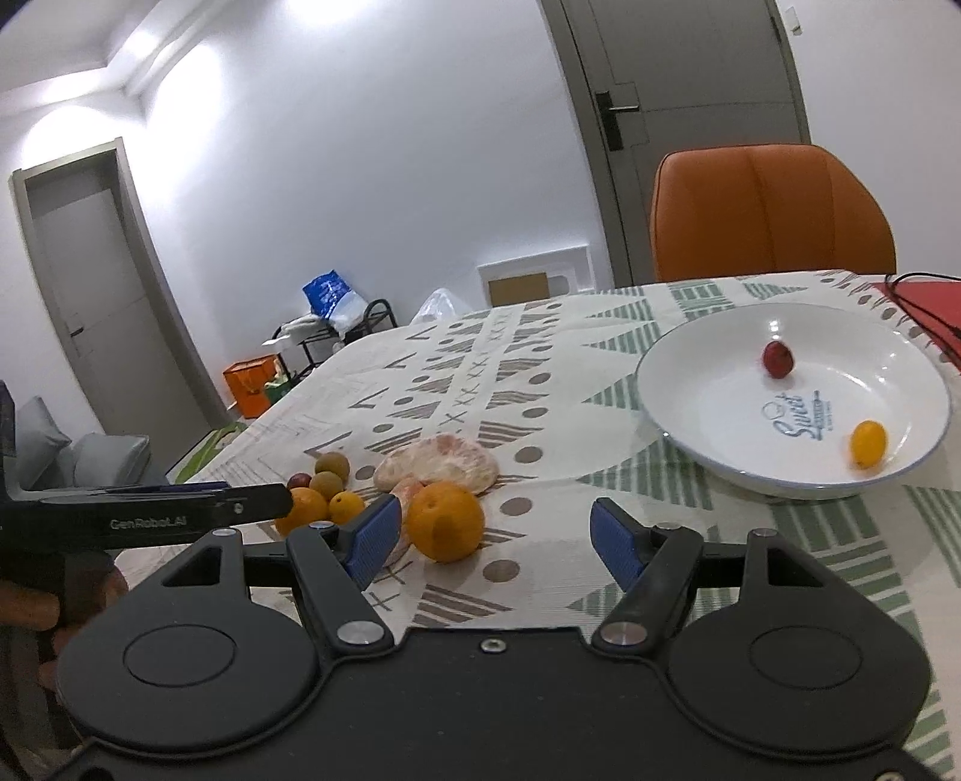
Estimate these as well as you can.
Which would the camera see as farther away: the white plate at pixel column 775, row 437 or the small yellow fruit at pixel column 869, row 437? Ranking the white plate at pixel column 775, row 437 and the small yellow fruit at pixel column 869, row 437 by depth, the farther comes out as the white plate.
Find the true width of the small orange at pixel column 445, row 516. Side to side, the width of the small orange at pixel column 445, row 516 is about 4.1 cm.
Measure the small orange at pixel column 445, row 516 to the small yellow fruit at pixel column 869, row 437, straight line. Straight-line distance, the small orange at pixel column 445, row 516 to the small yellow fruit at pixel column 869, row 437: 22.7 cm.
